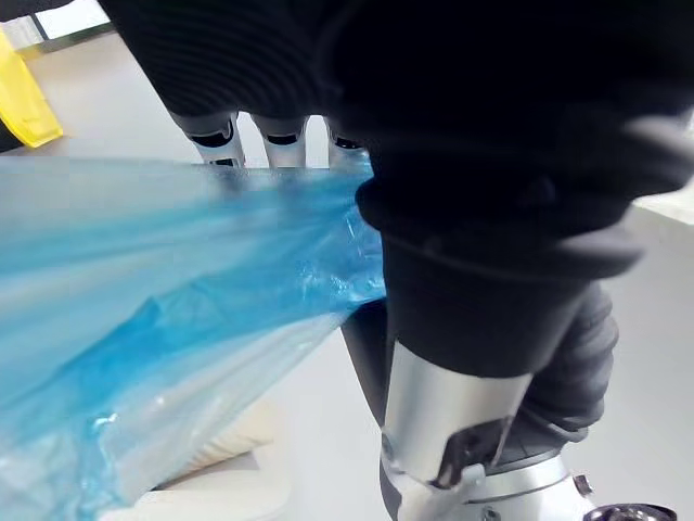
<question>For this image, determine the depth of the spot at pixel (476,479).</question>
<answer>Close to 10.1 centimetres.</answer>
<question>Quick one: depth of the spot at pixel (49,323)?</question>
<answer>About 12.3 centimetres.</answer>
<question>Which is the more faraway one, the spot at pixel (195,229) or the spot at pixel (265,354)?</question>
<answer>The spot at pixel (265,354) is the more distant one.</answer>
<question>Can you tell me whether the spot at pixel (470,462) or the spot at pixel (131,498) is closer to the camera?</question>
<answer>Pretty sure it's the spot at pixel (470,462).</answer>
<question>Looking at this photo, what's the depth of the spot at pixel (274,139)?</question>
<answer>The depth is 13.7 centimetres.</answer>
